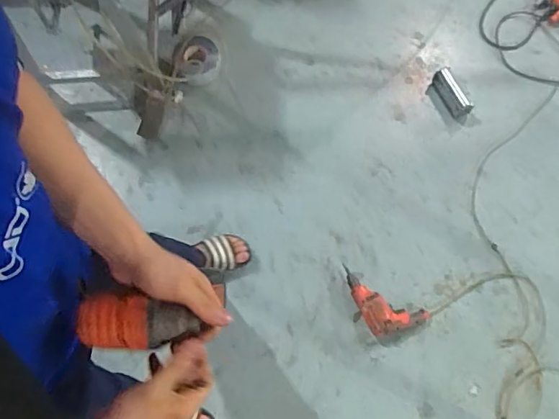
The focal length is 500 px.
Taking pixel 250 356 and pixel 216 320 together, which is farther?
pixel 250 356

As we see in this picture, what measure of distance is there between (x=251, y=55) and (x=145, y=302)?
1.433 m

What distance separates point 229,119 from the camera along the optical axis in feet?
5.632

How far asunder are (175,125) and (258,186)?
1.232 feet

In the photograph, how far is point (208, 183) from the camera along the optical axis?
159.2 centimetres

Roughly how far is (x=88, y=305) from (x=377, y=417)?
43.61 inches

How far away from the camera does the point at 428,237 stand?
154.0 centimetres

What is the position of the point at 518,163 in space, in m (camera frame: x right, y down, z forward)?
(0.798, -0.153, 1.655)

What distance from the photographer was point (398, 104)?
1.706 m

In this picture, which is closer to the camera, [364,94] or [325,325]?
[325,325]

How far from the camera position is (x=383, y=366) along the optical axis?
56.02 inches

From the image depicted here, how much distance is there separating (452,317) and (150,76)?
3.962 feet

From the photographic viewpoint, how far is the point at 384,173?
1605 millimetres

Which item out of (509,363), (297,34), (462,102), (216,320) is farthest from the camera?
(297,34)

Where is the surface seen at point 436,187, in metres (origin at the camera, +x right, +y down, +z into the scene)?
(0.507, -0.071, 1.601)

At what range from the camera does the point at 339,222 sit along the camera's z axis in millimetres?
1520

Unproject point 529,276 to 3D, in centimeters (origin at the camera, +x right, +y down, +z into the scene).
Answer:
(78.1, 20.8, 154.4)

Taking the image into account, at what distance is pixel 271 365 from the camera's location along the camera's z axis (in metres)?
1.431

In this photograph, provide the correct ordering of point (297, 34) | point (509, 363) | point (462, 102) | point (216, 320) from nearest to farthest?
point (216, 320), point (509, 363), point (462, 102), point (297, 34)

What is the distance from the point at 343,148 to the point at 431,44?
53.4 centimetres

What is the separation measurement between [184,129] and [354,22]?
74.3 centimetres

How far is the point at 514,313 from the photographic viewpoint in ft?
4.863

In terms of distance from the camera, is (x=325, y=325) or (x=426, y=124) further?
(x=426, y=124)
